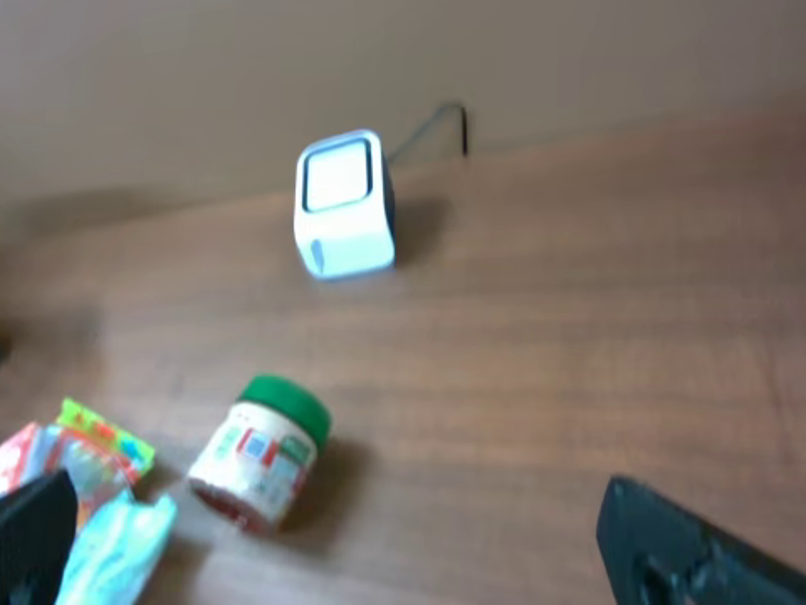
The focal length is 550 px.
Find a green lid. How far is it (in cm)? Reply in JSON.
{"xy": [269, 392], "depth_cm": 35.7}
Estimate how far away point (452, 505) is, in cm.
32.7
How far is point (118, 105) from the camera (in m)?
0.693
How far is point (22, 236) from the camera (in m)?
0.935
